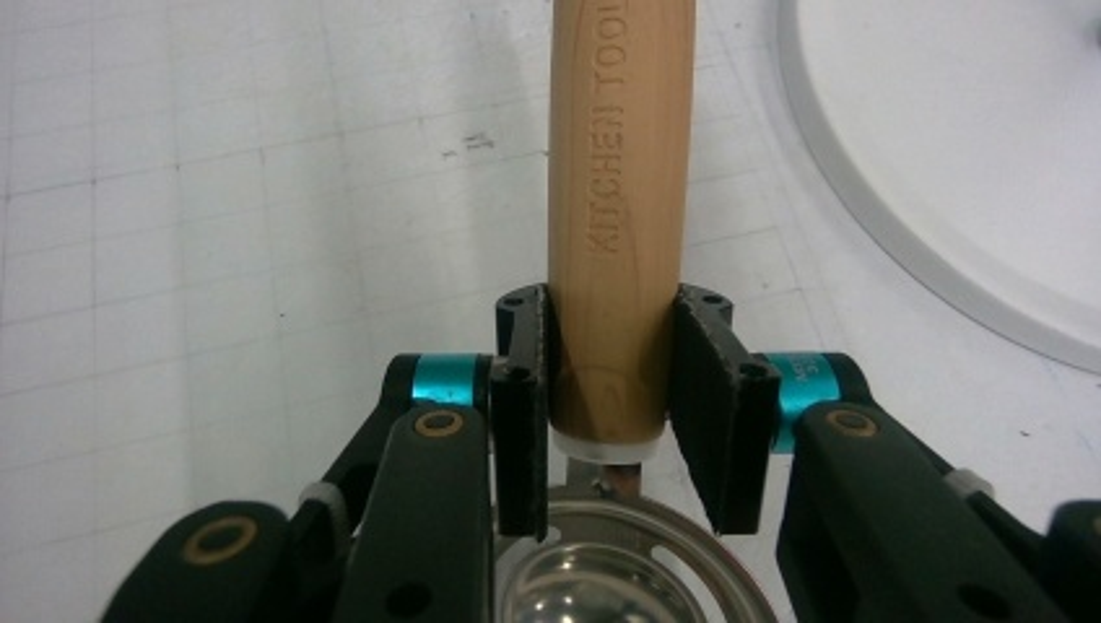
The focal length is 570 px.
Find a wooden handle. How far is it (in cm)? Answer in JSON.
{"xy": [614, 195], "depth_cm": 8.5}
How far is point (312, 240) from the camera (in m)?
0.16
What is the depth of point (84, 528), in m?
0.14
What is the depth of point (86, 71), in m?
0.17
